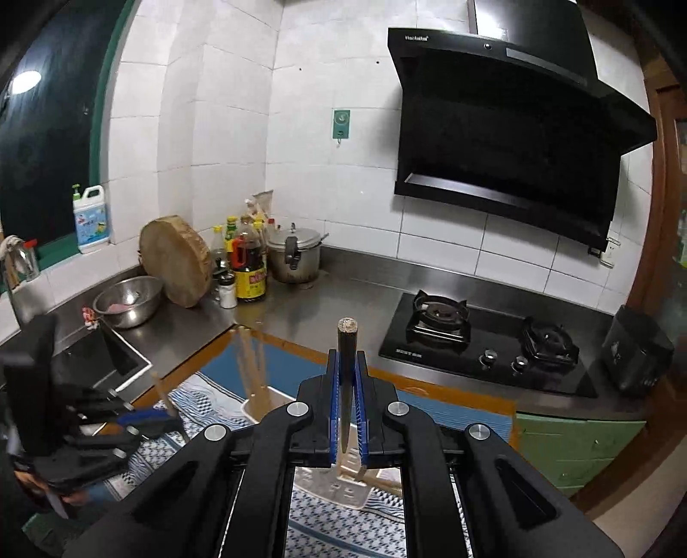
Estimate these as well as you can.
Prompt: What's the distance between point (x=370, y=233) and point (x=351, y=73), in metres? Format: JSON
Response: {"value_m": 0.698}

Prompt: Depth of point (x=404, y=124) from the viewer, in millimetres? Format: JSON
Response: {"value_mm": 759}

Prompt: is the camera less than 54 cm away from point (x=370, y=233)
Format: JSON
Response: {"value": false}

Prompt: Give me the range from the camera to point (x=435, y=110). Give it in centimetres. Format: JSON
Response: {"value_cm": 69.5}

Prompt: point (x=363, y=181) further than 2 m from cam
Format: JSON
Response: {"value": false}

